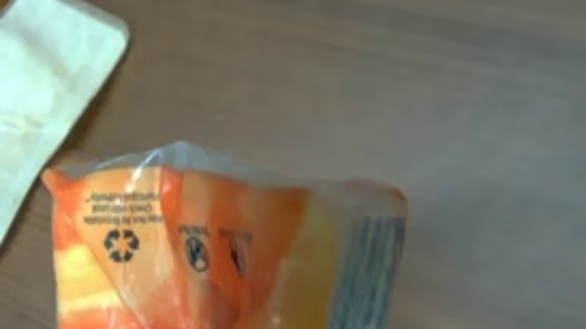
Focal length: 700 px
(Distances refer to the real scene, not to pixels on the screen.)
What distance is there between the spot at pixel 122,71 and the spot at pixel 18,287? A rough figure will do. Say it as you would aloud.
nine centimetres
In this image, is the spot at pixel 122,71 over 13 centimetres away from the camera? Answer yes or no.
yes
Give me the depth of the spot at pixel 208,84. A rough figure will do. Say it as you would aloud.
twenty-five centimetres
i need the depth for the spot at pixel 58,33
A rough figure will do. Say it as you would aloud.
twenty-five centimetres
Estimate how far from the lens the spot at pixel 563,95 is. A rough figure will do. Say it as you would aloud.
twenty-three centimetres
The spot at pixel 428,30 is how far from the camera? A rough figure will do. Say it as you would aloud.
twenty-four centimetres
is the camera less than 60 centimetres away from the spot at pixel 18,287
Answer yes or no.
yes
